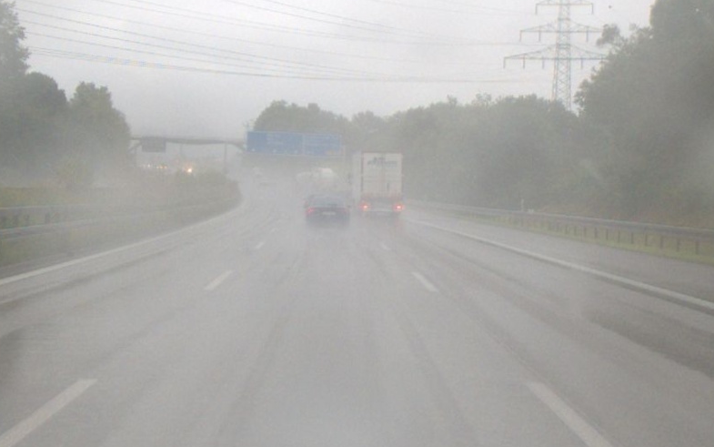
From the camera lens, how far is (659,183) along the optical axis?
6470 cm

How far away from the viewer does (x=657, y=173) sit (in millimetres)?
65358

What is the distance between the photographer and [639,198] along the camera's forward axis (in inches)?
2571

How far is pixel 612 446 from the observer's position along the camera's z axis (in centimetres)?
894

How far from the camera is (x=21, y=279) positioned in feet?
86.7

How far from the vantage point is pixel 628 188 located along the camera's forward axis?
65.5m
